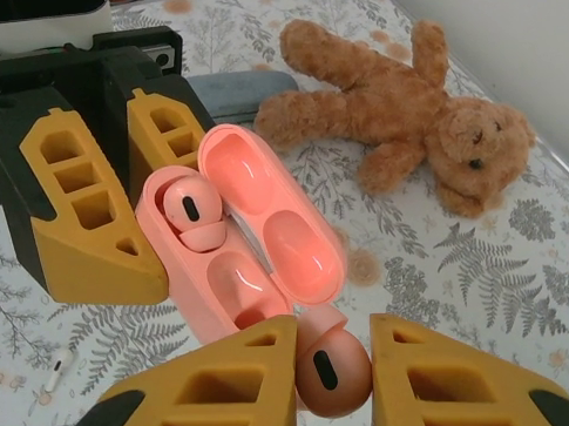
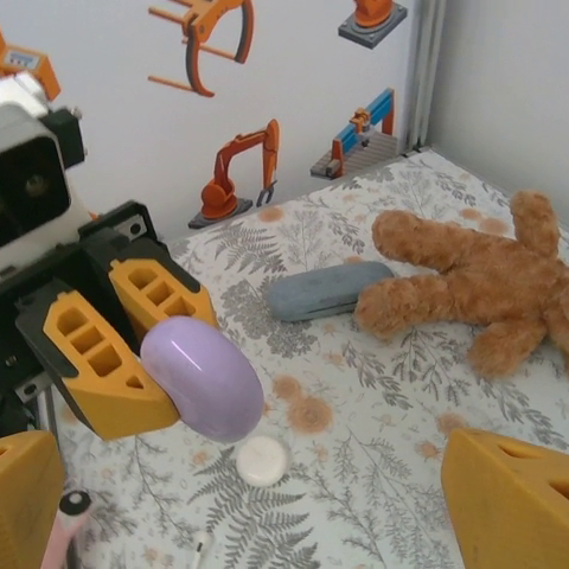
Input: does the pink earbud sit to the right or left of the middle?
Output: left
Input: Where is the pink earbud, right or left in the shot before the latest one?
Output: left
